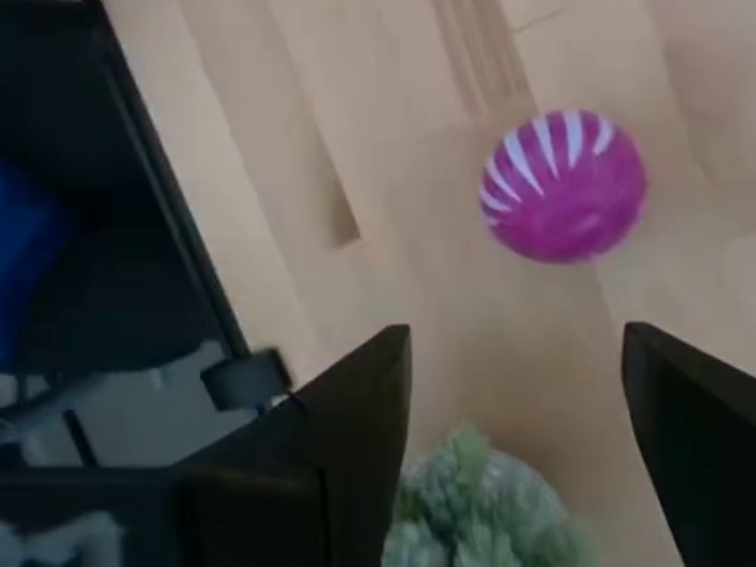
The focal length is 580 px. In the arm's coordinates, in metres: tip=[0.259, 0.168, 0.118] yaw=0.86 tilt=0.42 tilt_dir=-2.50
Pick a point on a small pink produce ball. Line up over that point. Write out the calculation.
Small pink produce ball: pixel (562, 190)
Spot straight below the gripper: (600, 242)
Error right in the picture ≈ -0.011 m
Error up in the picture ≈ 0.017 m
Picture right, in the arm's axes = (cos(yaw), sin(yaw)) = (cos(0.86), sin(0.86)) = (0.652, 0.758)
Picture up, in the arm's axes = (-sin(yaw), cos(yaw)) = (-0.758, 0.652)
Move = error right × picture right + error up × picture up = -0.011 × (0.652, 0.758) + 0.017 × (-0.758, 0.652) = (-0.020, 0.003) m
Goal = tip + move = (0.259, 0.168) + (-0.020, 0.003) = (0.239, 0.171) m
Distance to move = √((-0.020)² + 0.003²) = 0.02022 m
Lined up to begin with (within 0.02 m)? 0.02022 ≥ 0.02, so no
